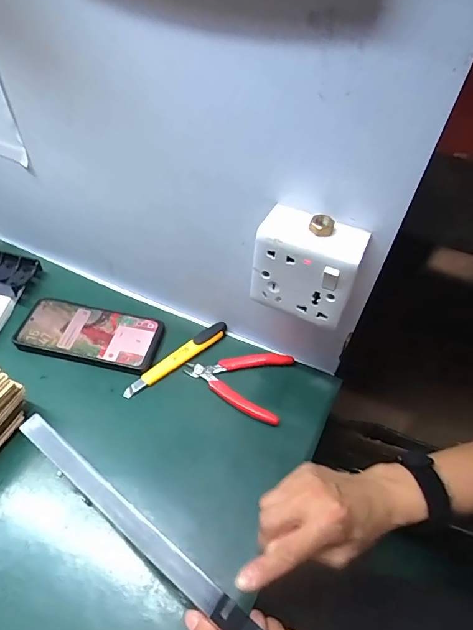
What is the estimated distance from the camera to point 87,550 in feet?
1.208

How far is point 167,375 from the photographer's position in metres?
0.483

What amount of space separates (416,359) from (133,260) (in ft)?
2.096

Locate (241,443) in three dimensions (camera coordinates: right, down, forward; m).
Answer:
(0.005, 0.138, 0.442)

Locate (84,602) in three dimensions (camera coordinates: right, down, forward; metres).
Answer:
(-0.128, 0.242, 0.344)

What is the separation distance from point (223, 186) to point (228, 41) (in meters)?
0.119

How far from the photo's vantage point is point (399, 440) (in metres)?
0.644

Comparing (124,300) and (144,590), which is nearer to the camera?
(144,590)

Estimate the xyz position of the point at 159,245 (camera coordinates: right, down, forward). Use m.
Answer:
(-0.086, -0.077, 0.467)

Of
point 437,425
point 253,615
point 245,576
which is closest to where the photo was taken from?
point 245,576

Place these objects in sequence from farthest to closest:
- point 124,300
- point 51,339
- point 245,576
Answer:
point 124,300, point 51,339, point 245,576

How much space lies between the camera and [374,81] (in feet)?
0.881

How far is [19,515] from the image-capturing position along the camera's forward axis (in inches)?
14.81

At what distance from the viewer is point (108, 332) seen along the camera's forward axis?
50.9cm

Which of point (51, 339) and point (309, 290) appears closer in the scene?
point (309, 290)

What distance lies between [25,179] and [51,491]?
1.144 ft

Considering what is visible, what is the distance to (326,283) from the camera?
13.61 inches

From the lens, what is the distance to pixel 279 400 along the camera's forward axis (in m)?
0.471

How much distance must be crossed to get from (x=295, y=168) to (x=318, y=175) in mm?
19

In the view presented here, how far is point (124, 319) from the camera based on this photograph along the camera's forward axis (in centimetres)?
52.2

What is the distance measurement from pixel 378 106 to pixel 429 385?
28.81 inches

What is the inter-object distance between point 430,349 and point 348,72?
70.4 cm
